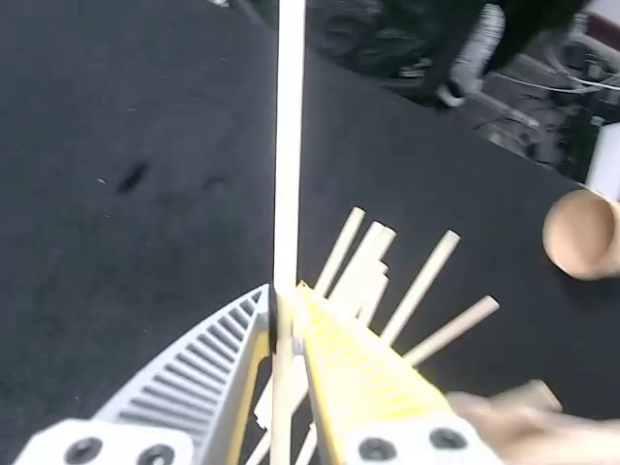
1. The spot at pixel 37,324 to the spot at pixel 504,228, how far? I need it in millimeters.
Approximately 407 millimeters.
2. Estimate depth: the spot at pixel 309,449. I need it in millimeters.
Approximately 329 millimeters.
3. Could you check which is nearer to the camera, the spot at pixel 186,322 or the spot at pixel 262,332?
The spot at pixel 262,332.
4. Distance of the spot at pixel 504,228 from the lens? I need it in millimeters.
Approximately 420 millimeters.
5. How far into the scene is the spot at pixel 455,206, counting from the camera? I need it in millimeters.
Approximately 419 millimeters.
